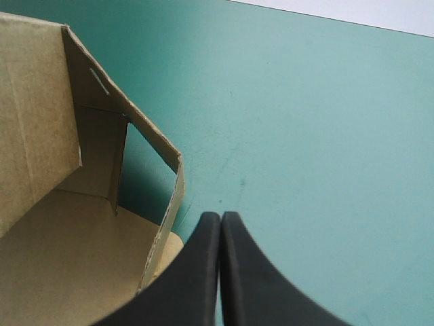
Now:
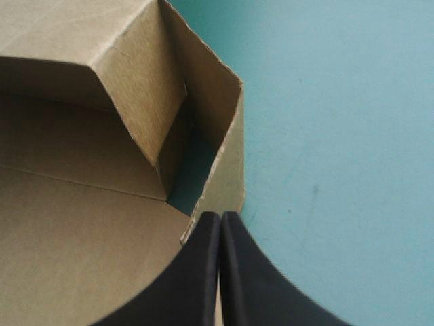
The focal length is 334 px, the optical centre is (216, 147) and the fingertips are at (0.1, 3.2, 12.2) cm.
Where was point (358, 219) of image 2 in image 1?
[277, 205]
